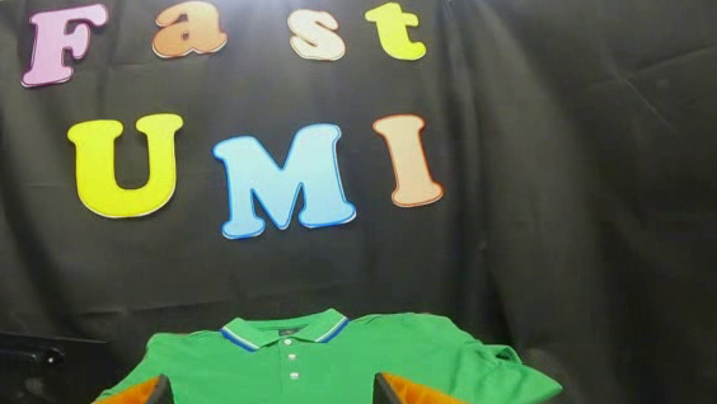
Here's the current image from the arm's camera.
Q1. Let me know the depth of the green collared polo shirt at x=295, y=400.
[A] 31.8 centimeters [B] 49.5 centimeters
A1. [A] 31.8 centimeters

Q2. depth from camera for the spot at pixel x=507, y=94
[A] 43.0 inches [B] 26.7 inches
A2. [A] 43.0 inches

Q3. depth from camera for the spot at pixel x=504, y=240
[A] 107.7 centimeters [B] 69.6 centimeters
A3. [A] 107.7 centimeters

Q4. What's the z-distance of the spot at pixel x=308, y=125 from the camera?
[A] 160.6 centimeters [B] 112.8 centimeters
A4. [B] 112.8 centimeters

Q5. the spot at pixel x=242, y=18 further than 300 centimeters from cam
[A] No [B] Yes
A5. [A] No

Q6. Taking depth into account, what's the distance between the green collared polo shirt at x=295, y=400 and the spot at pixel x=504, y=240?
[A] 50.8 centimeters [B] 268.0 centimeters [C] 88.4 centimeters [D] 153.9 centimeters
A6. [C] 88.4 centimeters

